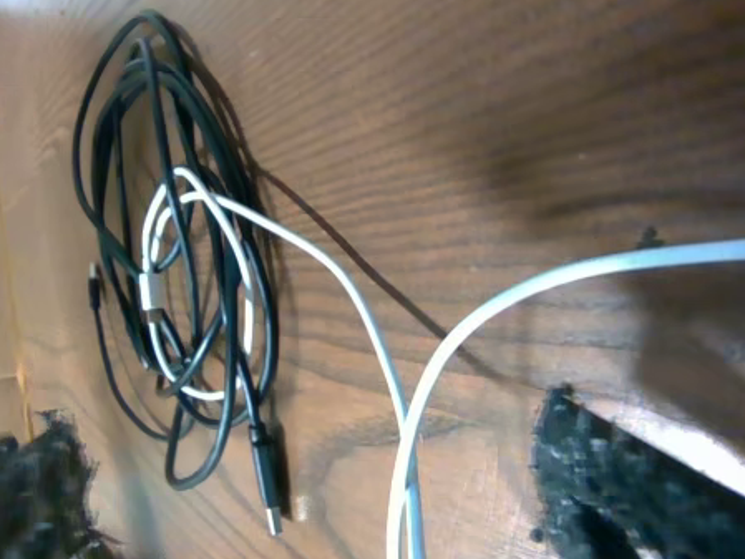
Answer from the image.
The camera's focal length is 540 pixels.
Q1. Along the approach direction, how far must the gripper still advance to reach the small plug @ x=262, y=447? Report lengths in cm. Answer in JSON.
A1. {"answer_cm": 9.2}

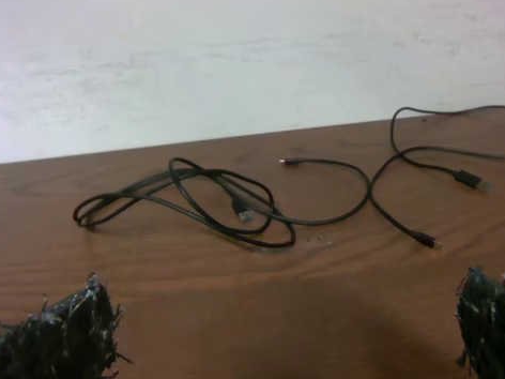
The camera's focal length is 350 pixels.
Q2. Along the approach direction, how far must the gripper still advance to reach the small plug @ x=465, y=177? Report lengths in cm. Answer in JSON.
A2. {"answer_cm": 32.9}

